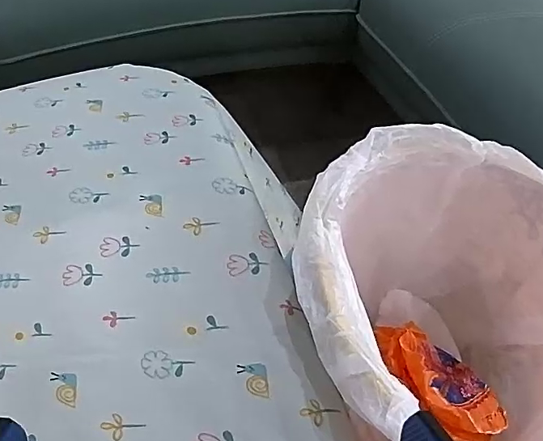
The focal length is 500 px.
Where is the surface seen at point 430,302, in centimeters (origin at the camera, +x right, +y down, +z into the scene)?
(15.0, 7.3, 44.6)

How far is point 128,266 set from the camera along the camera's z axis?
0.931 feet

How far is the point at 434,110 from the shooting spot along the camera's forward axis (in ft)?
2.356

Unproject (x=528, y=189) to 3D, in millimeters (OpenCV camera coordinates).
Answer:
(200, -28, 350)

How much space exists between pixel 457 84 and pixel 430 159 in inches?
15.35

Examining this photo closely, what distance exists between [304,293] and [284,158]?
823mm

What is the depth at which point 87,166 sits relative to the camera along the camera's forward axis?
1.122 ft

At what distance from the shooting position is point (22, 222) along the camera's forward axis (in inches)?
11.85

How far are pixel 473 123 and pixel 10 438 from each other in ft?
2.206

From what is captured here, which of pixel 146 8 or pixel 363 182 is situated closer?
pixel 363 182

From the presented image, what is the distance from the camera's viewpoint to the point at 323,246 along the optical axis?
0.856ft

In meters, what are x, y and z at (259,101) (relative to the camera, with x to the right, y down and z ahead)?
(-0.025, -0.283, 1.166)

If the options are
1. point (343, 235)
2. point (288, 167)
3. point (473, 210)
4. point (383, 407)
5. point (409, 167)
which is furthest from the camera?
point (288, 167)

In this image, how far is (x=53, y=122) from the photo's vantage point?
0.380 metres

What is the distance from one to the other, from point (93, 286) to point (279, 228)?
0.123 m

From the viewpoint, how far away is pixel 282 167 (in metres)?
1.040

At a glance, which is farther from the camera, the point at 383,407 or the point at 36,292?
the point at 36,292

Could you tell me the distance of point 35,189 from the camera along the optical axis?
12.71 inches

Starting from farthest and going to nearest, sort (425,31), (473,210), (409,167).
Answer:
(425,31) > (473,210) > (409,167)

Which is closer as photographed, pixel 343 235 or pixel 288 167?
pixel 343 235

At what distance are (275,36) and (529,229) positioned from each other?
0.656 metres

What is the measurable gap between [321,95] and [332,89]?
0.041 m

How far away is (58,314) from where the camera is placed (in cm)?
25.7
